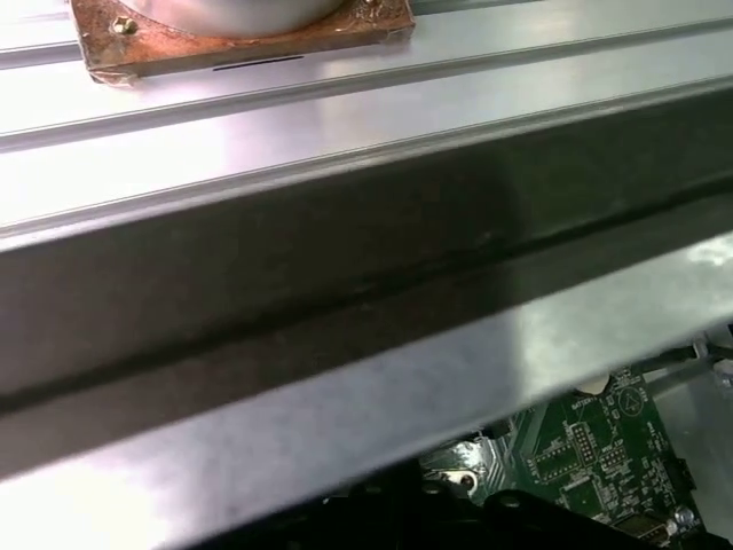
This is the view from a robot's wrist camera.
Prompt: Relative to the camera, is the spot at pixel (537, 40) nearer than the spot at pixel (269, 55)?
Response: Nope.

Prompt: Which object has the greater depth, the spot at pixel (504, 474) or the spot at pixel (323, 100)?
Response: The spot at pixel (323, 100).

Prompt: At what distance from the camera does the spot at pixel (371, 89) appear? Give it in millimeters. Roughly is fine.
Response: 229 millimeters.

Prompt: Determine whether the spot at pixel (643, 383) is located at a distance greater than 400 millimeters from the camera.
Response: Nope.

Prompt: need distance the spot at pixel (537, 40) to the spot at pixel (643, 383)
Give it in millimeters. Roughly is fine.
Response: 191 millimeters.

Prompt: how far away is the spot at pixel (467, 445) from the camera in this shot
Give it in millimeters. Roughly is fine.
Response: 179 millimeters.

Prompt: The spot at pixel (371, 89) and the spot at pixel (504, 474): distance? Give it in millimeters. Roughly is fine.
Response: 187 millimeters.

